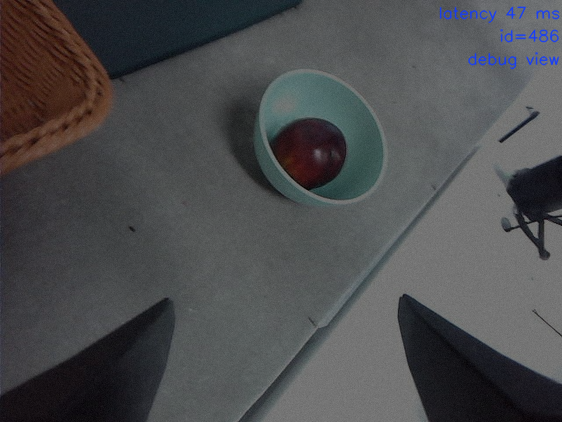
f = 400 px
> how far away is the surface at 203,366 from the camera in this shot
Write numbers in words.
Two hundred eighty-one millimetres
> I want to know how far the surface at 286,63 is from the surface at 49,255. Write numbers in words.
Two hundred seventy-seven millimetres
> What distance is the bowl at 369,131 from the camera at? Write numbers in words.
Three hundred sixty-three millimetres
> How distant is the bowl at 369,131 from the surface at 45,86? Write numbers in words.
Two hundred fifty-three millimetres
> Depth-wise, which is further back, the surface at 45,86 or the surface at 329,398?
The surface at 329,398
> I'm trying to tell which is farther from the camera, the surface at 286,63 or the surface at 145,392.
The surface at 286,63
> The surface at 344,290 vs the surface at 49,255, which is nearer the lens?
The surface at 49,255
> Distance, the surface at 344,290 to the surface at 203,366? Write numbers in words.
One hundred thirty-six millimetres
